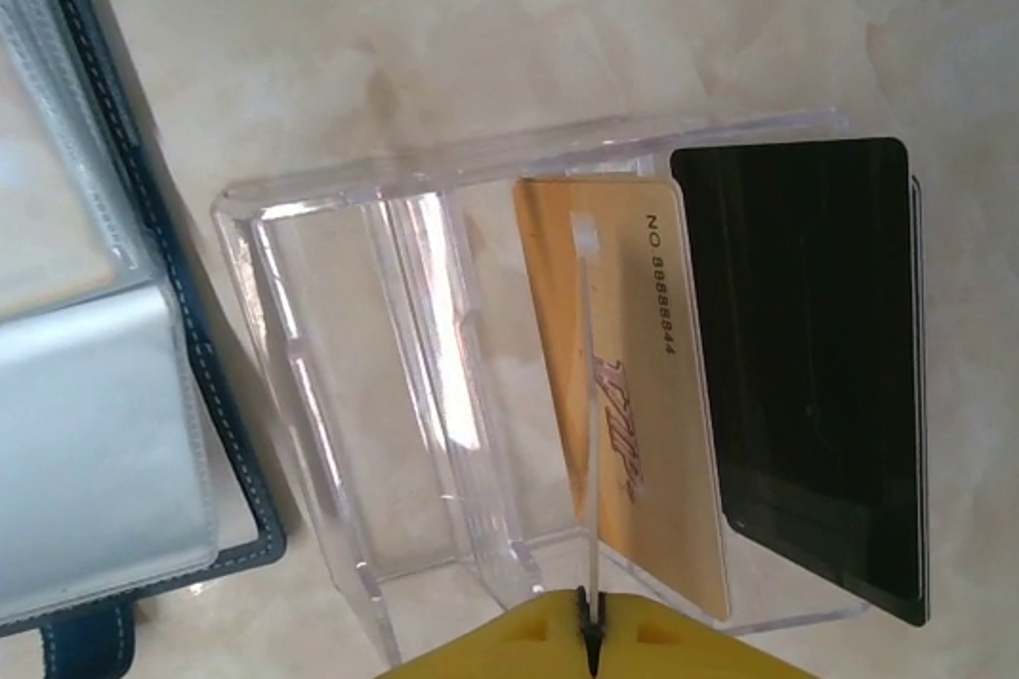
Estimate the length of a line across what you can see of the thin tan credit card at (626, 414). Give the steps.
True size ≈ 8.0 cm
Edges: (594, 176), (648, 571)
Size in the image = √((648 - 594)² + (571 - 176)²) = 399 px
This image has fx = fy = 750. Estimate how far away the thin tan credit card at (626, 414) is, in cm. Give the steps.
Depth = focal length · true size / size in the image = 750 · 8.0 / 399 = 15.0 cm
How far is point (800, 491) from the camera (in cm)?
14.4
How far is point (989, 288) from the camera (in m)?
0.214
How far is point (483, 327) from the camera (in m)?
0.185
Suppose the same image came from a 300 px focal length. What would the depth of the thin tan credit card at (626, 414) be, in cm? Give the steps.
Depth = focal length · true size / size in the image = 300 · 8.0 / 399 = 6.0 cm
